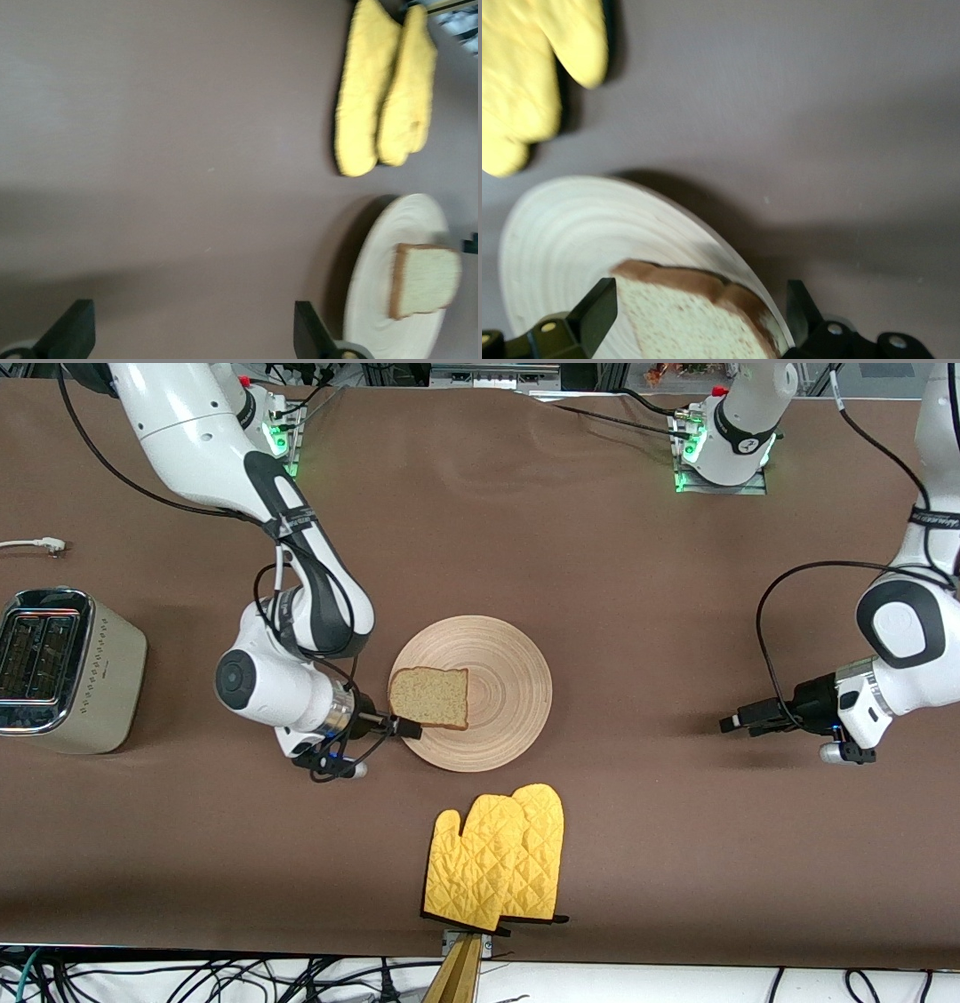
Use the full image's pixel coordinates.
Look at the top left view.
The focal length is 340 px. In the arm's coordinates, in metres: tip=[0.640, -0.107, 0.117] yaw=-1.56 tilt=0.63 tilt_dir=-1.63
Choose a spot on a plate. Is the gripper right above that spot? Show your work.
Plate: pixel (380, 316)
Going straight down, the gripper lands at: (110, 244)
Error right in the image ≈ 0.389 m
Error up in the image ≈ -0.191 m
Image right, in the arm's axes = (cos(yaw), sin(yaw)) = (cos(-1.56), sin(-1.56)) = (0.011, -1.000)
Image up, in the arm's axes = (-sin(yaw), cos(yaw)) = (1.000, 0.011)
Move = error right × image right + error up × image up = 0.389 × (0.011, -1.000) + (-0.191) × (1.000, 0.011) = (-0.187, -0.391) m
New position = tip + move = (0.640, -0.107) + (-0.187, -0.391) = (0.453, -0.498) m
Length of the move = √((-0.187)² + (-0.391)²) = 0.433 m
Lined up (within 0.02 m)? 0.433 ≥ 0.02, so no
